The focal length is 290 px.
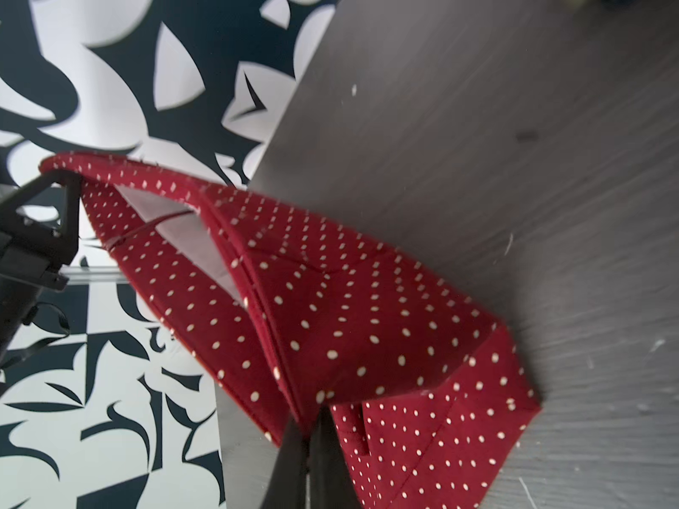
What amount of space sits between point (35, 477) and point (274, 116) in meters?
0.834

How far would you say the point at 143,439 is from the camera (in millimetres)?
651

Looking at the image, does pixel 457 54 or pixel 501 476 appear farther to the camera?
pixel 457 54

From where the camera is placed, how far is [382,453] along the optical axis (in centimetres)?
22.7

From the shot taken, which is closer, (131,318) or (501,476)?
(501,476)

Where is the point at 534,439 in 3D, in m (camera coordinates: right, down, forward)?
(0.109, 0.098, 0.173)

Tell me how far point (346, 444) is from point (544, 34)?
28.9 centimetres

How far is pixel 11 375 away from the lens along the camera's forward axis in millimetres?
559

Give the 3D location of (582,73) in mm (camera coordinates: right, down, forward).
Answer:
(123, -87, 161)

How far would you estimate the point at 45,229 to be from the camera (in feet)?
0.766

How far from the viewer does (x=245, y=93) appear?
42.5 centimetres

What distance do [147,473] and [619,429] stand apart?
0.865 m

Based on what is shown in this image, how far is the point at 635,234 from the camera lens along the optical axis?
145mm

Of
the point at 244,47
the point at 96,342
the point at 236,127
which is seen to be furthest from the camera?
the point at 96,342

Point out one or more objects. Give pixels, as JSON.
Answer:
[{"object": "red cloth", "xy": [319, 309]}]

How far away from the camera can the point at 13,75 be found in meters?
0.315

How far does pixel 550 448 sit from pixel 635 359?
6.3 cm

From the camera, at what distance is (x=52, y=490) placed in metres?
0.532
